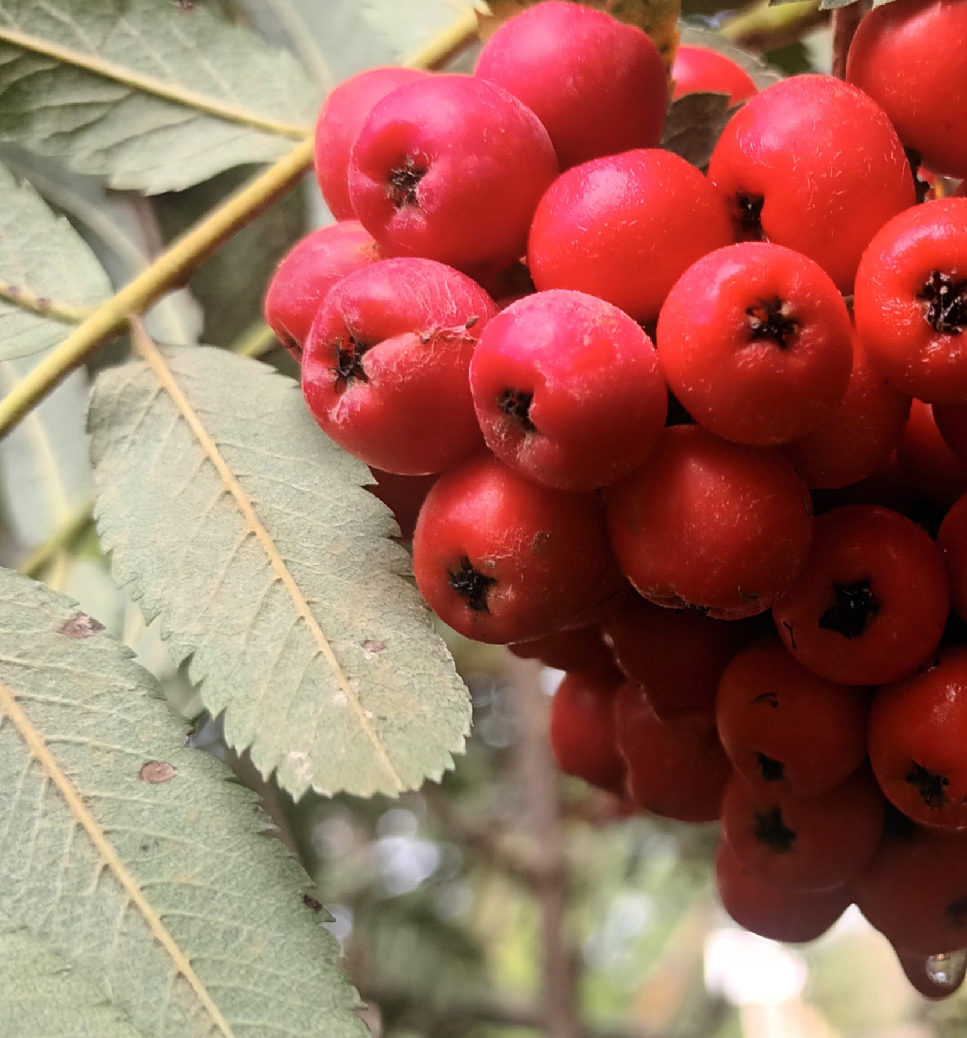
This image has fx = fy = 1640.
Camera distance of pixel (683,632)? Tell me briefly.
Judging by eye, pixel (683,632) is 7.8cm from the camera.
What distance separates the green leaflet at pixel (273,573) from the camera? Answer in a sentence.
The camera's distance to the green leaflet at pixel (273,573) comes out to 7.5cm.
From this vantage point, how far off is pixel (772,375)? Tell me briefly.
The camera is separated from pixel (772,375) by 6.3cm.
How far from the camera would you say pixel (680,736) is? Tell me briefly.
The camera depth at pixel (680,736) is 8.6cm.
